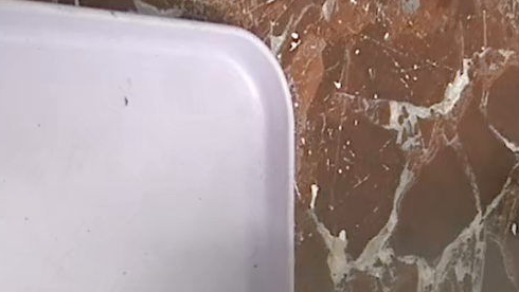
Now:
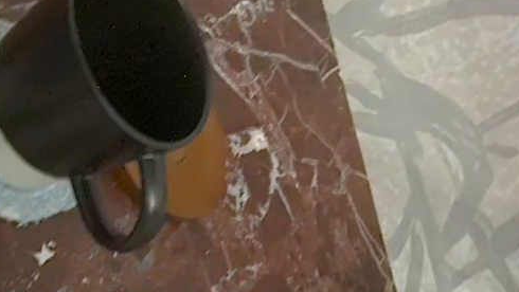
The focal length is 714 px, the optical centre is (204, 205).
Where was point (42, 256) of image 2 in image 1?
out of view
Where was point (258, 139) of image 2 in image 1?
out of view
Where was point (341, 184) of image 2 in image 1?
out of view
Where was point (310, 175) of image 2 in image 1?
out of view
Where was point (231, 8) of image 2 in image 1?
out of view
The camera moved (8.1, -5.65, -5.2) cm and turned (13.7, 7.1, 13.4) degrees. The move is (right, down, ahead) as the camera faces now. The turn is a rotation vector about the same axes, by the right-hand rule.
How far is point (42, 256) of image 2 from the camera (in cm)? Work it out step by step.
Same point in image 1: out of view, so can't triangulate
Estimated depth ≈ 38.4 cm
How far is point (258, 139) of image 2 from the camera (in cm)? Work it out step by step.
Same point in image 1: out of view, so can't triangulate
Estimated depth ≈ 57.1 cm
